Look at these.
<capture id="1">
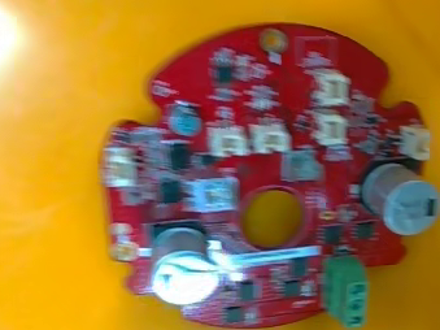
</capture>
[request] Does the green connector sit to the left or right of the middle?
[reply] right
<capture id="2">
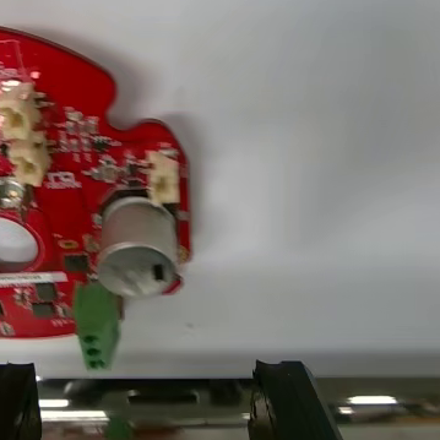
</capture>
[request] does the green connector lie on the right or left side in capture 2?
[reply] left
